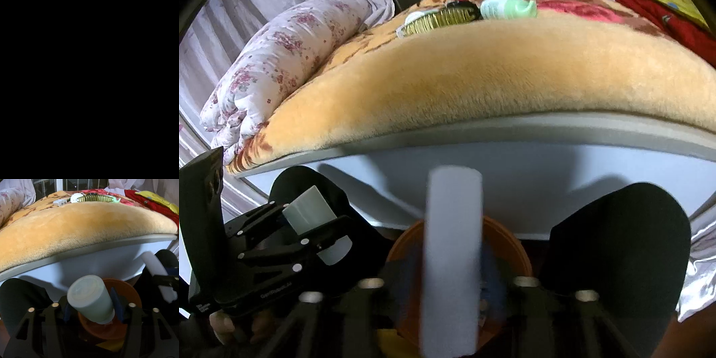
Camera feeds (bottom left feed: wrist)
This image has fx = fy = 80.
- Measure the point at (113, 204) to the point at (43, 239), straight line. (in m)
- Just about 0.179 meters.
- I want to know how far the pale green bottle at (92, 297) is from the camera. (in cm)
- The camera is 7.3 centimeters from the pale green bottle at (92, 297).
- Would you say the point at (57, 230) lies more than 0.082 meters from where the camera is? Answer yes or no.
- yes
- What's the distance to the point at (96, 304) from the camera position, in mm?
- 72 millimeters from the camera.
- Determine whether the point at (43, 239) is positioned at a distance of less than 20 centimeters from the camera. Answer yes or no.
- yes
